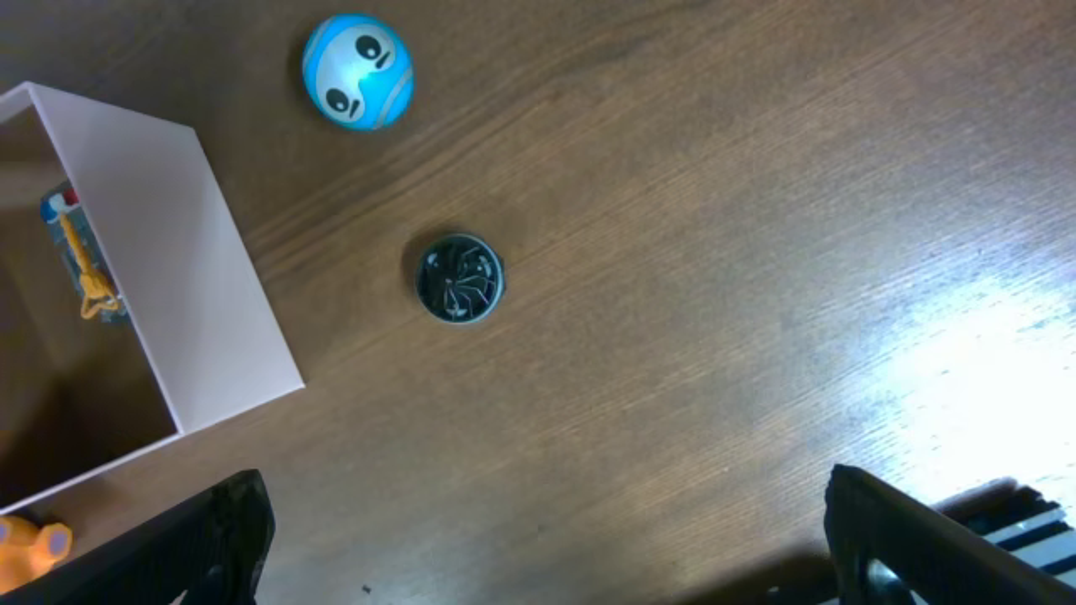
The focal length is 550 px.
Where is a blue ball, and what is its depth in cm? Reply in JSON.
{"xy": [357, 57], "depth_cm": 27.9}
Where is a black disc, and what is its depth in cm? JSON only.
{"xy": [461, 274], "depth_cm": 31.6}
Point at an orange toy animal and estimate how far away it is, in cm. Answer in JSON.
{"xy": [36, 548], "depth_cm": 39.1}
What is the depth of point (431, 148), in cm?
33.6
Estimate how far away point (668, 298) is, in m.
0.321
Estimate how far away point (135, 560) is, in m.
0.066
